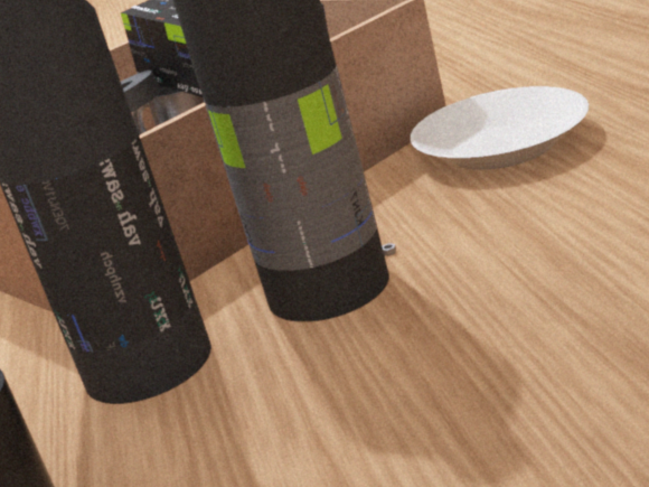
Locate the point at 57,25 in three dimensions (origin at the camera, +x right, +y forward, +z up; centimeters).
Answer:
(-14.6, 56.0, 11.9)

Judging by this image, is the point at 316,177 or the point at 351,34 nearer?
the point at 316,177

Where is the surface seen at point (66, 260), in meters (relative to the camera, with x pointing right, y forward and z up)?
(-0.152, 0.606, -0.010)

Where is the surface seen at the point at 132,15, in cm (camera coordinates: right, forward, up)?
(-17.4, 92.7, 20.7)

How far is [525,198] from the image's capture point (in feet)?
2.532

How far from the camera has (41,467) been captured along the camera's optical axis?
559 millimetres

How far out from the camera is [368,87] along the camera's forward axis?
88.9 centimetres

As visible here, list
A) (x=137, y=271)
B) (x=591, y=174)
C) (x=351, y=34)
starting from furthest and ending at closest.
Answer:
1. (x=351, y=34)
2. (x=591, y=174)
3. (x=137, y=271)

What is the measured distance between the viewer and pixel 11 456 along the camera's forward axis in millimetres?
532

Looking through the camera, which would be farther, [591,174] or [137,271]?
[591,174]

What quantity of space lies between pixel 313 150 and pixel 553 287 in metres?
0.174

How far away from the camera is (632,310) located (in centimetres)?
60.1

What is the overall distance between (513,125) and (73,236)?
445mm

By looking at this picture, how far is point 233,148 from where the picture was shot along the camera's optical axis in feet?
2.107

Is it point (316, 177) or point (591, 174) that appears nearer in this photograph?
point (316, 177)

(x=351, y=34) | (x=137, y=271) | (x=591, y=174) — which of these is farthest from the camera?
(x=351, y=34)

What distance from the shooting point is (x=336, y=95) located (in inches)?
25.30

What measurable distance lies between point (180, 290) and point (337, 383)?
11.9cm

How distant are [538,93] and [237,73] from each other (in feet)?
1.252

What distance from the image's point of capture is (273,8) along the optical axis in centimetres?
59.7

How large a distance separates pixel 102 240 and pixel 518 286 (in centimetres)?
26.3

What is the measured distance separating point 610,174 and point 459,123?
179mm

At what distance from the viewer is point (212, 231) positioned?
0.795 meters
